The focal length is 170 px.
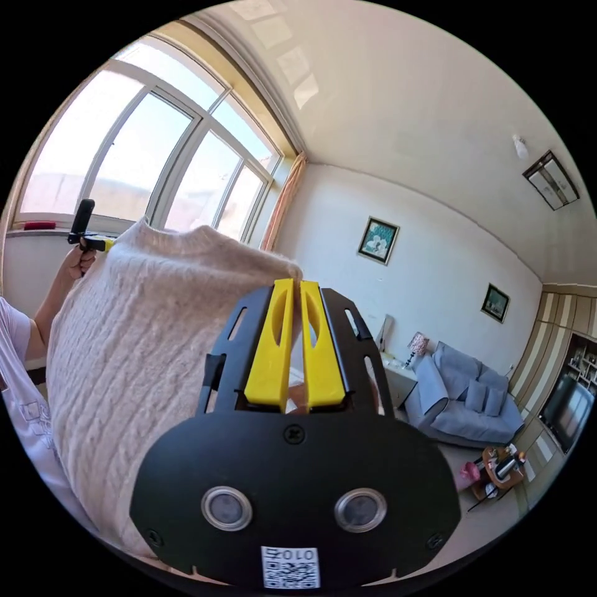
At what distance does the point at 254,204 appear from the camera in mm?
2620

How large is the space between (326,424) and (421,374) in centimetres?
258.2

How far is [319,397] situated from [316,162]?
363.6 cm

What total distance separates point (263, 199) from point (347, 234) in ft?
5.056

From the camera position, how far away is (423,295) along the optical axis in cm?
218.3

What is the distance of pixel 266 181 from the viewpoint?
8.301 ft

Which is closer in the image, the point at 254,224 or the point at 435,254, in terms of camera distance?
the point at 435,254

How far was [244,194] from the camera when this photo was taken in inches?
93.44

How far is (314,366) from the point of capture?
0.070 m

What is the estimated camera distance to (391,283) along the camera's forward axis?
2.344m

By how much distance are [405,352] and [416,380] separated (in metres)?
0.497

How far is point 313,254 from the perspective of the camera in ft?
8.927

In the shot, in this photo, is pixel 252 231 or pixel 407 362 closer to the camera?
pixel 407 362

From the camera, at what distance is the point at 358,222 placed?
2.456m

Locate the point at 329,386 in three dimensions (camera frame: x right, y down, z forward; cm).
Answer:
(1.2, 3.2, 6.4)

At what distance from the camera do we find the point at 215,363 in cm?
7.0

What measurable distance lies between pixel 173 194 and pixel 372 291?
2.782 meters

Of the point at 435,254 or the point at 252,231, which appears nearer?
the point at 435,254

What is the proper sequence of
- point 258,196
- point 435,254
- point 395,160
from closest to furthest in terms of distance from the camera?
point 395,160 < point 435,254 < point 258,196

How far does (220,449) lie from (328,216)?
300.2 cm

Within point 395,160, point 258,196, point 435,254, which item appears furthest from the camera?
point 258,196

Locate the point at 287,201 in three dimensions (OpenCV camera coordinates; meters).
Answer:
(-0.205, -1.736, 2.639)

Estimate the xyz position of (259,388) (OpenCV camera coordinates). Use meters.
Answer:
(-0.016, 0.032, 0.062)
